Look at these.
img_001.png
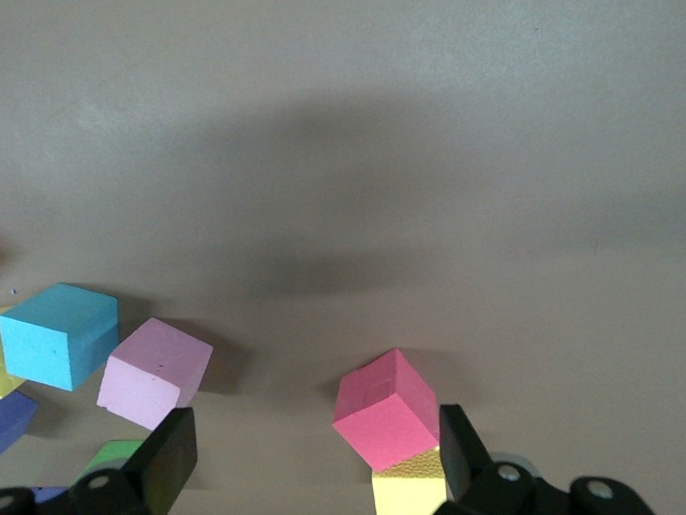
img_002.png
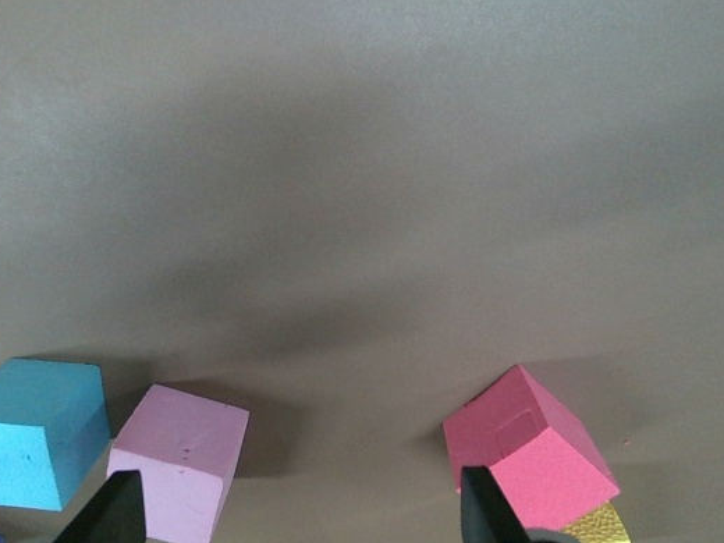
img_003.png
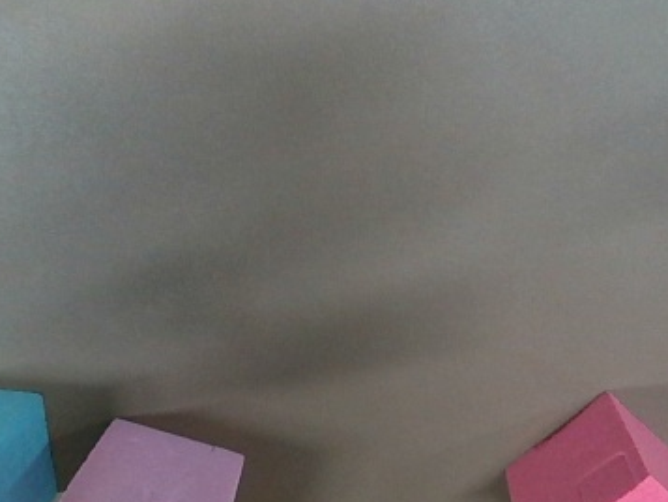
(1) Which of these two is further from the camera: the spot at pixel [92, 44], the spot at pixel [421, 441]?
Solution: the spot at pixel [421, 441]
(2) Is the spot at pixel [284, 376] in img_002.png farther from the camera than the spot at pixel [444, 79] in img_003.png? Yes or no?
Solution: yes
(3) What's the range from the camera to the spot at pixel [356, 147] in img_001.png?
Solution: ~12 inches
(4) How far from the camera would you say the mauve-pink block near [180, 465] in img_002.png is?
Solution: ~11 inches
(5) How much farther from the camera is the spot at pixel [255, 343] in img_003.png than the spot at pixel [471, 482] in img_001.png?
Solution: 8 inches
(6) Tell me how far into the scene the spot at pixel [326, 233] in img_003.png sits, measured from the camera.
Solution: ~12 inches
